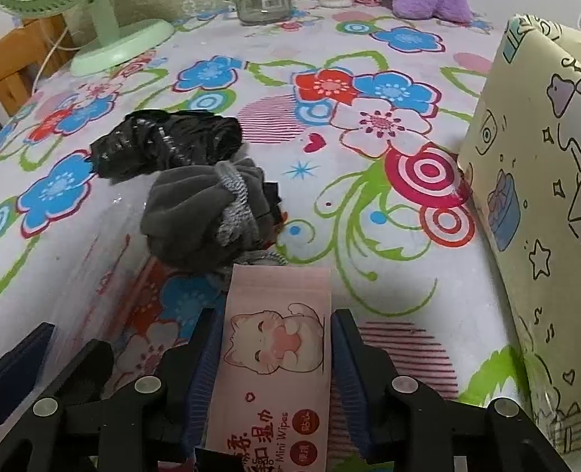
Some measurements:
Can you estimate how far the surface at [485, 371] is from the surface at [351, 158]?
Around 13.6 cm, point to point.
If I'm looking through this camera, how far away is the surface at [460, 362]?
It's about 11.8 cm away.
When you look at this picture and think about how far things are from the camera, which would you say is nearer, the surface at [114, 188] or the surface at [274, 471]?
It's the surface at [274, 471].
Hey, which is nearer the camera, the surface at [335, 88] or the surface at [254, 278]?
The surface at [254, 278] is closer.
